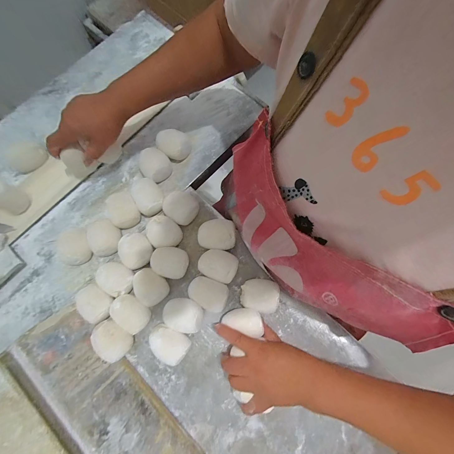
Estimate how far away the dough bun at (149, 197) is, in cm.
43.9
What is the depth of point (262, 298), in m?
0.382
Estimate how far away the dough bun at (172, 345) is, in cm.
38.4
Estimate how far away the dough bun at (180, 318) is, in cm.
39.1
